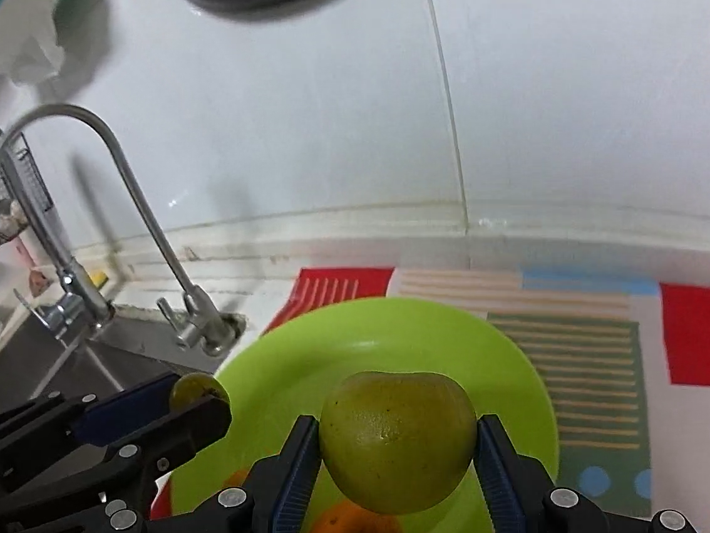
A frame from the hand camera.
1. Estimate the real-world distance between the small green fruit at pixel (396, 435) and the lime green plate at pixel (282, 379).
Roughly 17.5cm.
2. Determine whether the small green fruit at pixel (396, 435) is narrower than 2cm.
No.
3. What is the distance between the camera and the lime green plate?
Roughly 25.4cm.
